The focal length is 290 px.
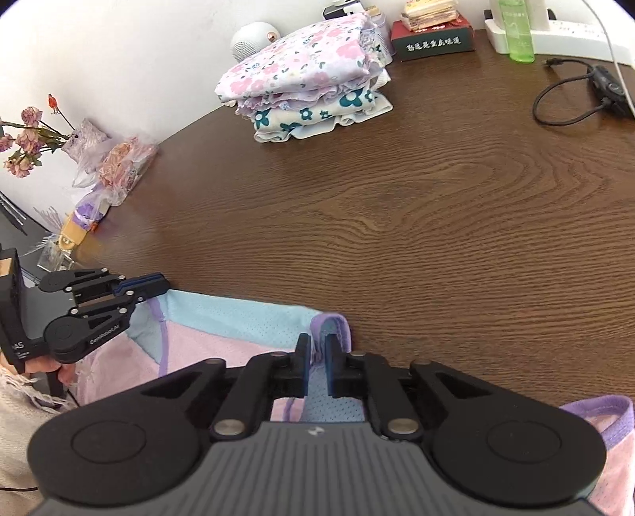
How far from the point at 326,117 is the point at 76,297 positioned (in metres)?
0.318

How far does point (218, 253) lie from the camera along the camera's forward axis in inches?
11.03

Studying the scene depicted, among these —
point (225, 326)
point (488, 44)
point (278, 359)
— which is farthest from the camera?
point (488, 44)

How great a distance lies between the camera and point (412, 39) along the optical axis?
0.909ft

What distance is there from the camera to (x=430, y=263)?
0.567 ft

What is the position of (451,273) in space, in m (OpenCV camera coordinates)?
(0.079, 0.003, 0.163)

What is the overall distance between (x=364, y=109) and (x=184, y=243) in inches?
9.80

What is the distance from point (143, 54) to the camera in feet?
1.465

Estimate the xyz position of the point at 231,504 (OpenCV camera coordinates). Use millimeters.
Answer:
(-13, 37, 34)

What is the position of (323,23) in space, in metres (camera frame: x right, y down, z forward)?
(0.008, -0.275, 0.252)

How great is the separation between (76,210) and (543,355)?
0.866 meters

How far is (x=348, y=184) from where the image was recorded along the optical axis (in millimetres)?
240

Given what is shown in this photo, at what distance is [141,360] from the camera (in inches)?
10.15

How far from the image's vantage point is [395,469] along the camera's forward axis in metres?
0.043

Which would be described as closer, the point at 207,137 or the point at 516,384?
the point at 516,384

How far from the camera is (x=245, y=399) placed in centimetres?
6.7

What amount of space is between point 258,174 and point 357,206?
14.6 centimetres

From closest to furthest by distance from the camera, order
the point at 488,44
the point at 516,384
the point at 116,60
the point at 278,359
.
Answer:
1. the point at 278,359
2. the point at 516,384
3. the point at 488,44
4. the point at 116,60

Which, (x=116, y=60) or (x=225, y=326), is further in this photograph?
(x=116, y=60)

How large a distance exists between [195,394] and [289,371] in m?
0.035

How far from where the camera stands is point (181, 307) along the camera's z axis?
0.869ft

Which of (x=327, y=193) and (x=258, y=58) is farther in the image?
(x=258, y=58)

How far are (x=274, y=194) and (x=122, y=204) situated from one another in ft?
1.739
